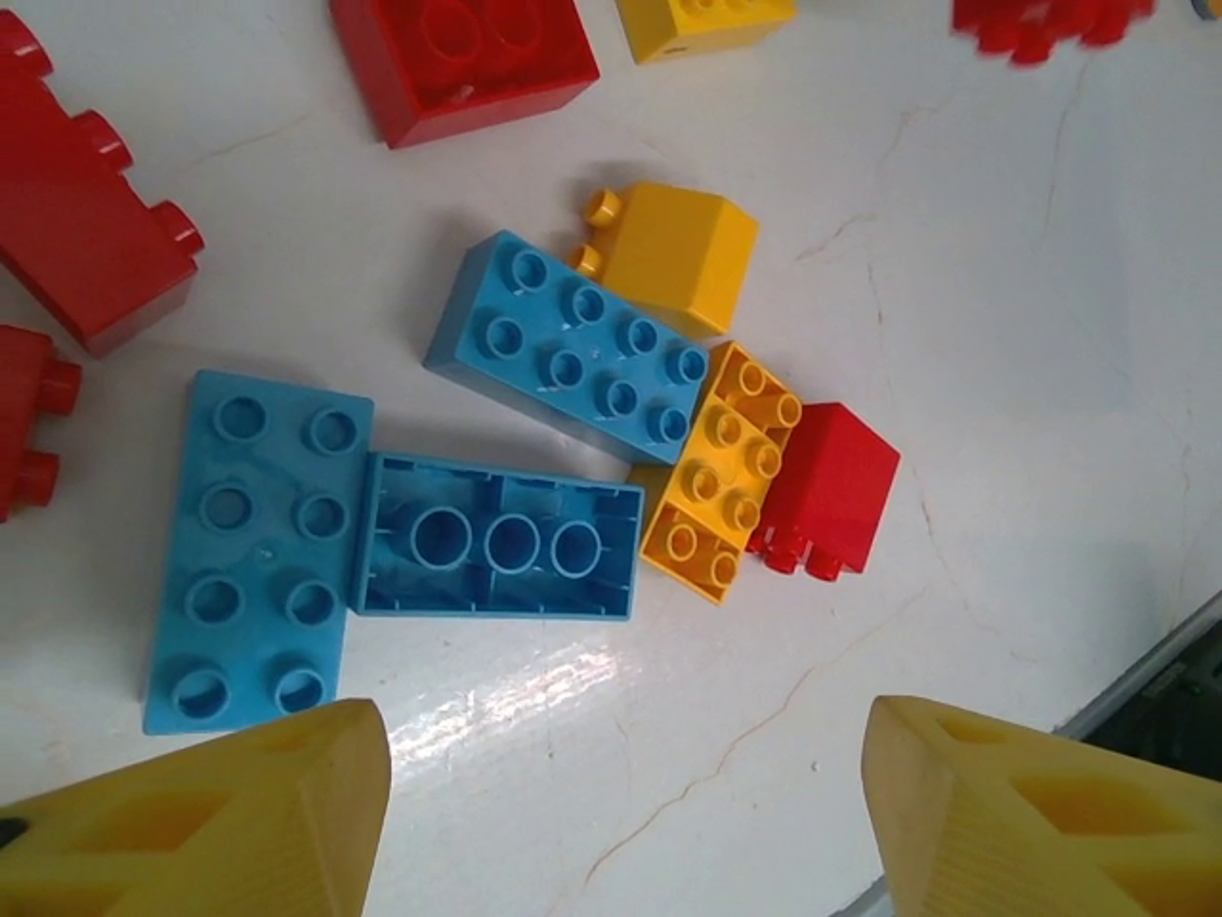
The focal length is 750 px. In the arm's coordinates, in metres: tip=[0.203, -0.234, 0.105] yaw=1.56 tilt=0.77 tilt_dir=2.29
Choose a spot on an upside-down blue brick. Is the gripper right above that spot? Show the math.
Upside-down blue brick: at (501, 545)
Going straight down, the gripper lands at: (389, 627)
Offset right in the image ~ 0.019 m
Offset up in the image ~ 0.018 m
Image right, in the arm's axes = (cos(yaw), sin(yaw)) = (cos(1.56), sin(1.56)) = (0.011, 1.000)
Image up, in the arm's axes = (-sin(yaw), cos(yaw)) = (-1.000, 0.011)
Move = offset right * image right + offset up * image up = 0.019 * (0.011, 1.000) + 0.018 * (-1.000, 0.011) = (-0.018, 0.019) m
New position = tip + move = (0.203, -0.234) + (-0.018, 0.019) = (0.185, -0.215) m
Length of the move = sqrt((-0.018)**2 + 0.019**2) = 0.026 m
Lined up (within 0.02 m)? 0.026 >= 0.02, so no
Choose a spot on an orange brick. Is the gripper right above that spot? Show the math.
Orange brick: at (726, 469)
Going straight down, the gripper lands at: (389, 627)
Offset right in the image ~ 0.083 m
Offset up in the image ~ 0.035 m
Image right, in the arm's axes = (cos(yaw), sin(yaw)) = (cos(1.56), sin(1.56)) = (0.011, 1.000)
Image up, in the arm's axes = (-sin(yaw), cos(yaw)) = (-1.000, 0.011)
Move = offset right * image right + offset up * image up = 0.083 * (0.011, 1.000) + 0.035 * (-1.000, 0.011) = (-0.034, 0.083) m
New position = tip + move = (0.203, -0.234) + (-0.034, 0.083) = (0.169, -0.151) m
Length of the move = sqrt((-0.034)**2 + 0.083**2) = 0.090 m
Lined up (within 0.02 m)? 0.090 >= 0.02, so no
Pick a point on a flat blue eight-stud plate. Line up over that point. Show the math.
Flat blue eight-stud plate: at (249, 554)
Going straight down, the gripper lands at: (389, 627)
Offset right in the image ~ -0.031 m
Offset up in the image ~ 0.020 m
Image right, in the arm's axes = (cos(yaw), sin(yaw)) = (cos(1.56), sin(1.56)) = (0.011, 1.000)
Image up, in the arm's axes = (-sin(yaw), cos(yaw)) = (-1.000, 0.011)
Move = offset right * image right + offset up * image up = -0.031 * (0.011, 1.000) + 0.020 * (-1.000, 0.011) = (-0.020, -0.031) m
New position = tip + move = (0.203, -0.234) + (-0.020, -0.031) = (0.183, -0.265) m
Length of the move = sqrt((-0.020)**2 + (-0.031)**2) = 0.037 m
Already lined up (within 0.02 m)? 0.037 >= 0.02, so no
